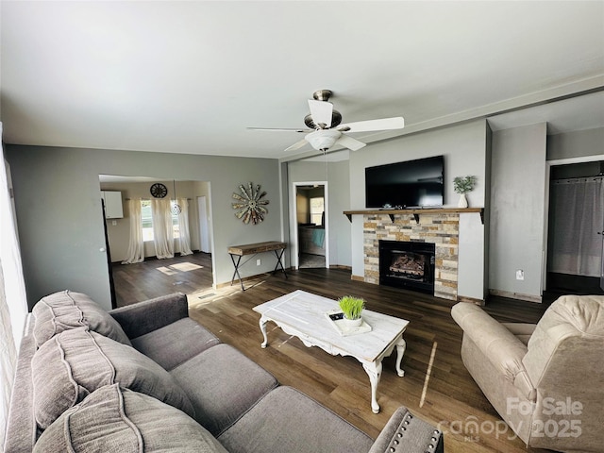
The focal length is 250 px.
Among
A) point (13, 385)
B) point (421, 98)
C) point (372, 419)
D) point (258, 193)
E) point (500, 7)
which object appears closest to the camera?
point (13, 385)

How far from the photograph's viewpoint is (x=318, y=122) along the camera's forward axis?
2072mm

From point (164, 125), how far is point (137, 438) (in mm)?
3044

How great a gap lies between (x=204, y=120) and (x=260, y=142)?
3.82ft

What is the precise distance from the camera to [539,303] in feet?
11.3

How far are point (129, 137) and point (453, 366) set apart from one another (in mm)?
4359

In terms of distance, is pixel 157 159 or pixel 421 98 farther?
pixel 157 159

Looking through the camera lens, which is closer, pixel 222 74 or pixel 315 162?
pixel 222 74

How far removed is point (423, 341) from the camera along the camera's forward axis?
103 inches

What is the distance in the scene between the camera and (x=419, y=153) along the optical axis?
149 inches

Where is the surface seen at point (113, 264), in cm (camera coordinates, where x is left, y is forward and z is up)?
(508, 681, -103)

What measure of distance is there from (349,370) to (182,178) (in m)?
3.89

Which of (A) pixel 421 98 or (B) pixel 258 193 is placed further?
(B) pixel 258 193

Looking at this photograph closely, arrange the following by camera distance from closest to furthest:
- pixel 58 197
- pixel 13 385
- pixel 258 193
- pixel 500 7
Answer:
pixel 13 385 < pixel 500 7 < pixel 58 197 < pixel 258 193

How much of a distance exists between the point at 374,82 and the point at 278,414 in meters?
2.37

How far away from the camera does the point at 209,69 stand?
1.80m

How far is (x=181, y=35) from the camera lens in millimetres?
1438

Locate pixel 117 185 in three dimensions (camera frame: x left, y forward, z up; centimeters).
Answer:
(505, 690, 112)

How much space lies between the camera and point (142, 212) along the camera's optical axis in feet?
24.1

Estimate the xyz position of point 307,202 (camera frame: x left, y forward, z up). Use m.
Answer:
(-0.16, 7.59, 0.72)

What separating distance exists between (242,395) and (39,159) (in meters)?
4.09

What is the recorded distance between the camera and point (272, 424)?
47.1 inches

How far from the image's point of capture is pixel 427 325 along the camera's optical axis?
9.62 feet
